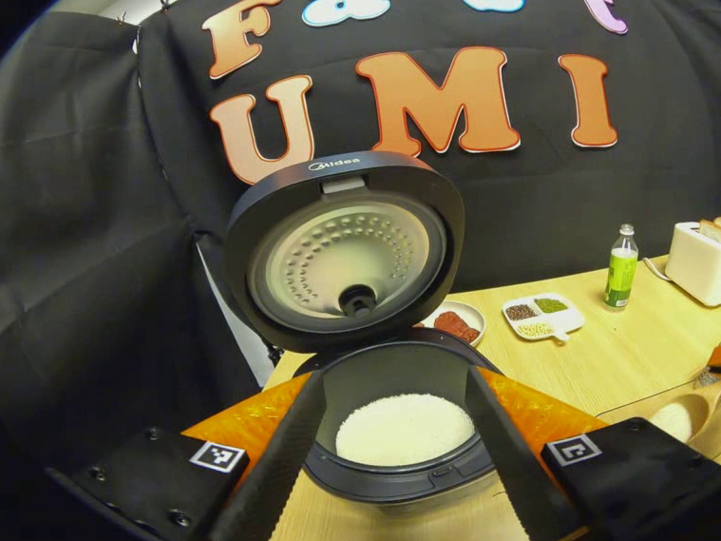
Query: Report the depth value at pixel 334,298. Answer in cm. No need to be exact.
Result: 35 centimeters.
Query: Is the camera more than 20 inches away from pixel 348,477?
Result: No.
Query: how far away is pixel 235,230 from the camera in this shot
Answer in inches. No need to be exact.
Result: 9 inches.
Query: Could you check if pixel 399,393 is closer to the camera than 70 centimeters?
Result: Yes.
